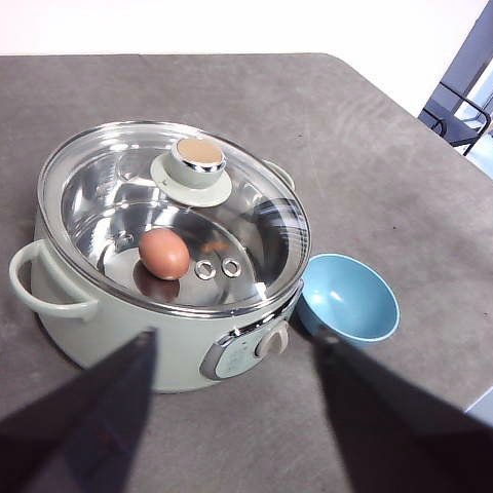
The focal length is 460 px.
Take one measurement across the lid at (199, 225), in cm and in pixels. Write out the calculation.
Physical size ≈ 24.1 cm
Endpoints: (38, 185), (309, 252)
Size in the image = √((309 − 38)² + (252 − 185)²) = 279 px
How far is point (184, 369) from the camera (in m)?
0.39
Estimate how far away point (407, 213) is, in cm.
77.5
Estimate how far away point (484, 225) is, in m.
0.82
